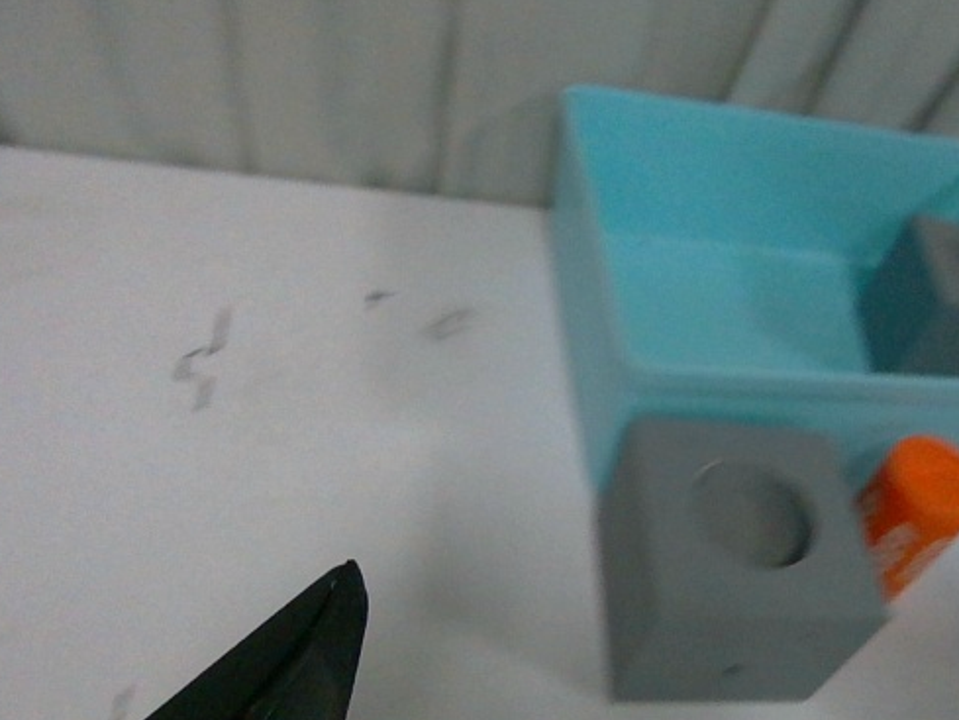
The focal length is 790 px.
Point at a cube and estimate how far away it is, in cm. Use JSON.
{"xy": [740, 577], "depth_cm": 28.4}
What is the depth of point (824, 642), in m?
0.295
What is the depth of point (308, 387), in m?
0.404
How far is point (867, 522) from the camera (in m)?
0.354
